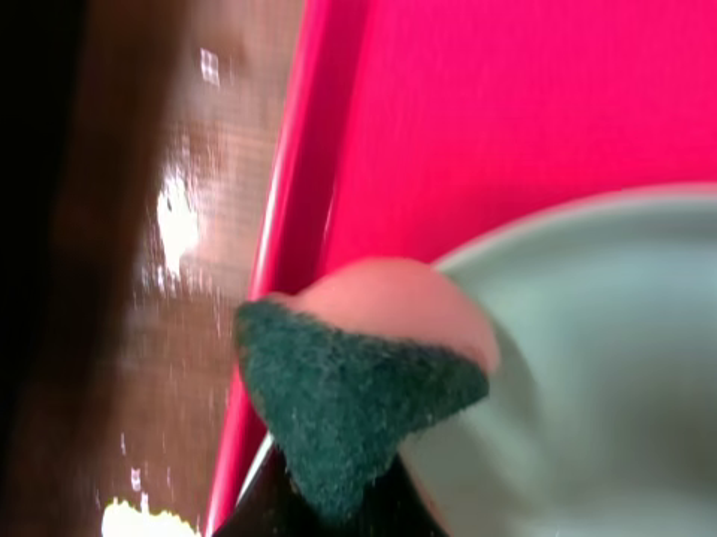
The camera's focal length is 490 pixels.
Operator: the depth at the sponge seen at (350,403) in mm?
Robot: ~65 millimetres
Operator: Can you tell how far point (539,282) is from the camera in mm?
Robot: ~110 millimetres
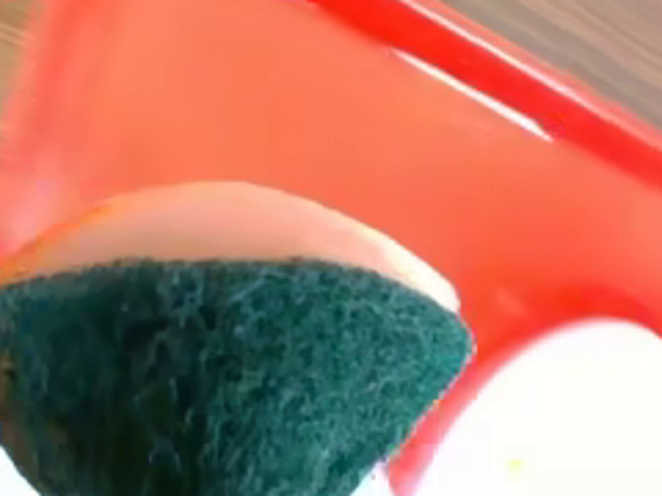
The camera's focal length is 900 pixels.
Operator: the depth at point (307,348) in mm?
Robot: ~76 millimetres
Operator: Can you tell how far point (536,20) is from the camera in mm?
Robot: ~326 millimetres
